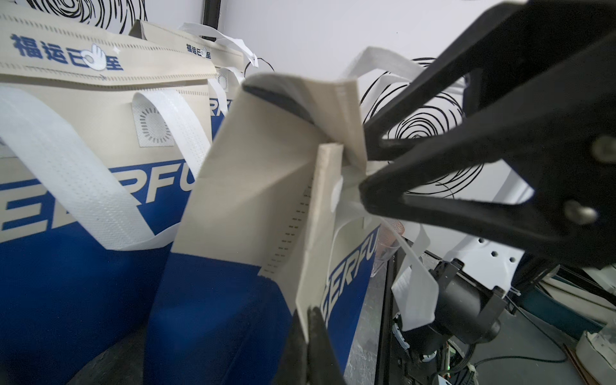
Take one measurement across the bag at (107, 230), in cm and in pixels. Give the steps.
Real span ~ 24.1 cm
Opposite edges: (107, 32), (107, 347)
Span in the image = 347 - 32 = 315 px
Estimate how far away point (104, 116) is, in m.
0.15
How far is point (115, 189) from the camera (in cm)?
12.5
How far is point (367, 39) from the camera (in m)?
0.51
